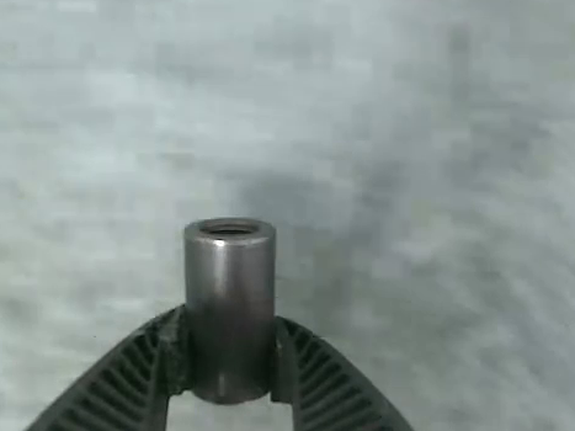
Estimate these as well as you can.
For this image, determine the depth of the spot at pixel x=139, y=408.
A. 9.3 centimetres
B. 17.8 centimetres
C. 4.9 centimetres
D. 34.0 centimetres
A. 9.3 centimetres
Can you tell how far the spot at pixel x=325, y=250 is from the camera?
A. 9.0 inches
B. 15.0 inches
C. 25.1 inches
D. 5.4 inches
D. 5.4 inches
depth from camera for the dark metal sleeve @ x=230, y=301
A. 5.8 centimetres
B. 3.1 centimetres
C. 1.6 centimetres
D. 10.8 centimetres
D. 10.8 centimetres
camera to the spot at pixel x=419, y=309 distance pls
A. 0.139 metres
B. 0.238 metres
A. 0.139 metres
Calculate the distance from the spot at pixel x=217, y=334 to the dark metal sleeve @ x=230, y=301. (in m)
0.007 metres
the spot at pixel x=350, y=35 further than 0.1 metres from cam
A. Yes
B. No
A. Yes
